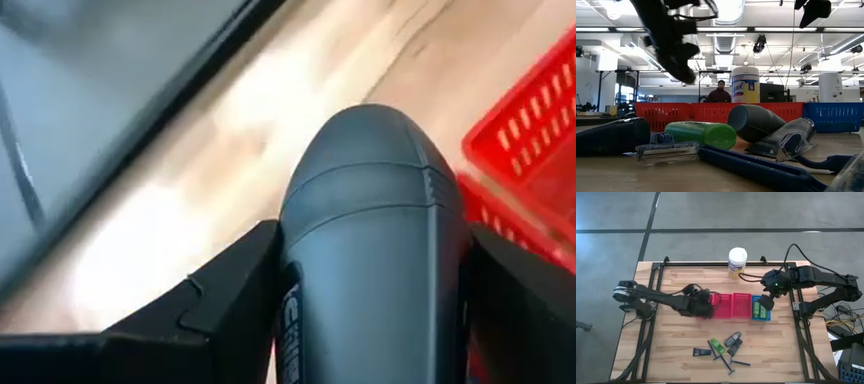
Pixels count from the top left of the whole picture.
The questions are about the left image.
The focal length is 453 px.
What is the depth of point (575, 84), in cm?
21.7
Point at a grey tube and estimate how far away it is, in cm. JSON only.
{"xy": [368, 210], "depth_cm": 8.1}
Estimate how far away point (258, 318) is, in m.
0.080
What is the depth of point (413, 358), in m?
0.068
